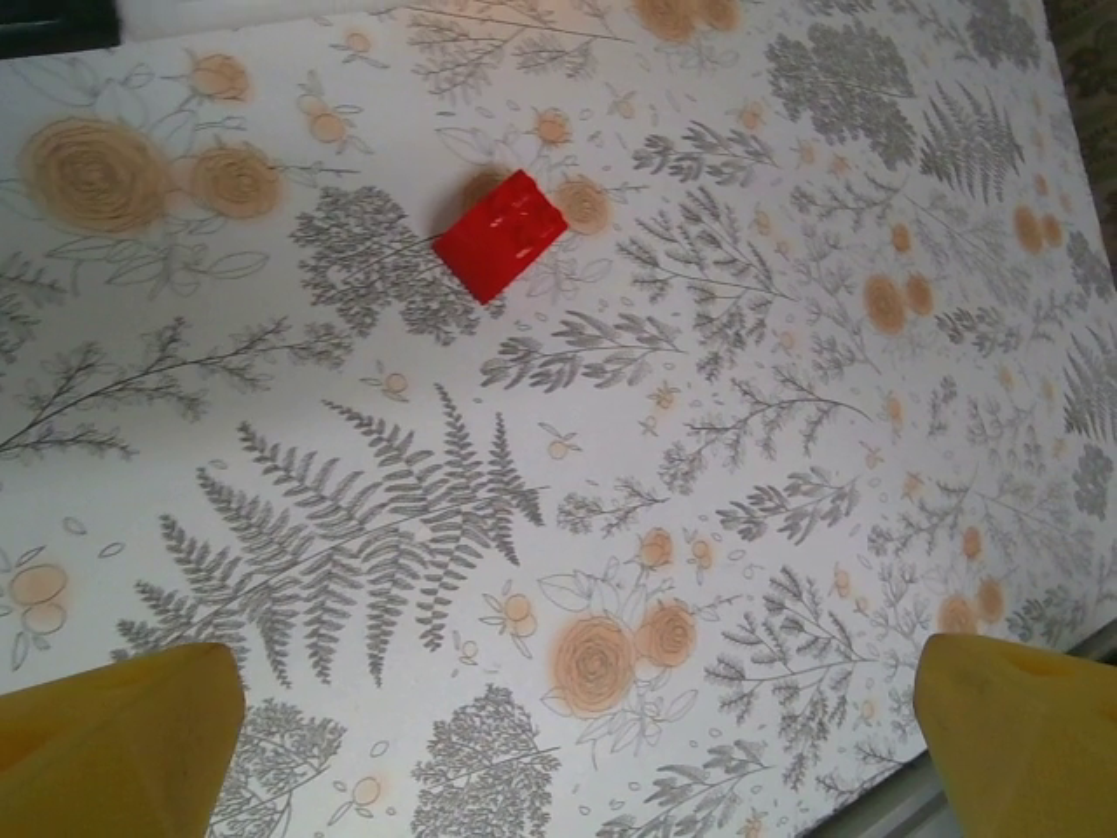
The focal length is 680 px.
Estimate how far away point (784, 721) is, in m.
0.330
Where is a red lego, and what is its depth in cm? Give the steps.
Position in the image: (513, 226)
Opposite edges: (457, 276), (544, 198)
Size in the image = √((544 − 457)² + (276 − 198)²) = 117 px
True size ≈ 4.9 cm
Distance from the camera = focal length × true size / size in the image = 680 × 4.9 / 117 = 28.5 cm
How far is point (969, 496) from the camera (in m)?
0.438
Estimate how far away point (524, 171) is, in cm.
30.4
